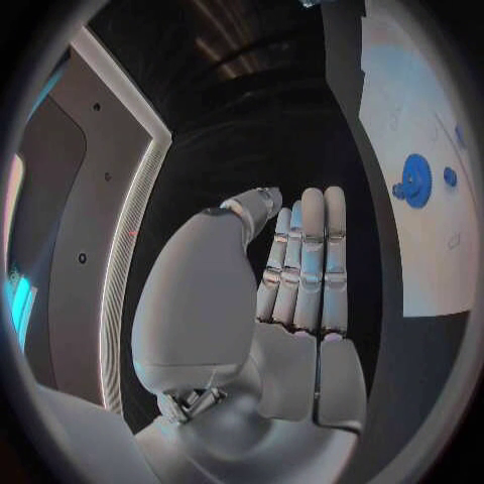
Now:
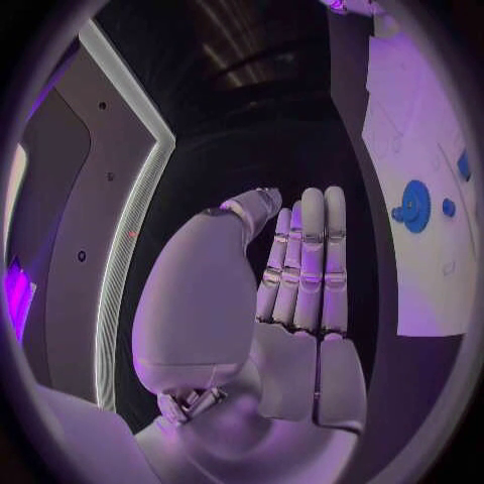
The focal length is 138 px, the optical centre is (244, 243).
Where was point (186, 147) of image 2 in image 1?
[182, 142]
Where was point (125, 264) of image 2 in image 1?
[126, 264]
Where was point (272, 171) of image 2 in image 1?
[270, 161]
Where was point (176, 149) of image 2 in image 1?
[173, 145]
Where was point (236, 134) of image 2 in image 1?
[232, 126]
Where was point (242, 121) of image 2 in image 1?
[238, 113]
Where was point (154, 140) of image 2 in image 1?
[150, 137]
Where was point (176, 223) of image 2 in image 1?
[176, 218]
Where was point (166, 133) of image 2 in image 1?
[162, 129]
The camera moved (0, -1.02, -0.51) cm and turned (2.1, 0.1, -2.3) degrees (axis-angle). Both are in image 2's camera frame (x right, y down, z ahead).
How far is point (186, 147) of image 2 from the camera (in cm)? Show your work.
Match in image 1: (182, 142)
Lens distortion: too large to triangulate
Estimated depth ≈ 109.3 cm
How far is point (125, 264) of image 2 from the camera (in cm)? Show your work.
Match in image 1: (126, 264)
Lens distortion: too large to triangulate
Estimated depth ≈ 96.9 cm
